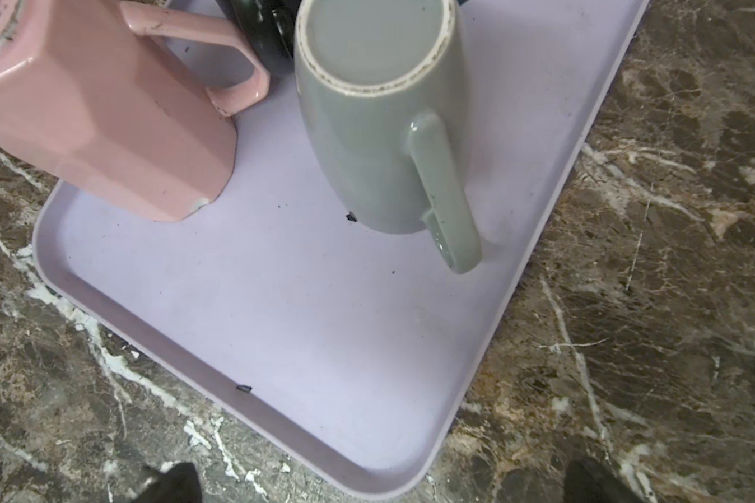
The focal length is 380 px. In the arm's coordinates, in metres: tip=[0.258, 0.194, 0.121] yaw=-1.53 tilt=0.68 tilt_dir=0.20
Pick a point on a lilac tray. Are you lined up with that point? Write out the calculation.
Lilac tray: at (313, 340)
Where the gripper would land if it went straight down: (408, 410)
Gap right in the picture ~ -0.053 m
Gap up in the picture ~ 0.034 m
Picture right, in the arm's axes = (cos(yaw), sin(yaw)) = (cos(-1.53), sin(-1.53)) = (0.041, -0.999)
Picture up, in the arm's axes = (-sin(yaw), cos(yaw)) = (0.999, 0.041)
Move = gap right * picture right + gap up * picture up = -0.053 * (0.041, -0.999) + 0.034 * (0.999, 0.041) = (0.032, 0.054) m
Target = tip + move = (0.258, 0.194) + (0.032, 0.054) = (0.290, 0.248) m
Length of the move = sqrt(0.032**2 + 0.054**2) = 0.063 m
Lined up (within 0.02 m)? 0.063 >= 0.02, so no
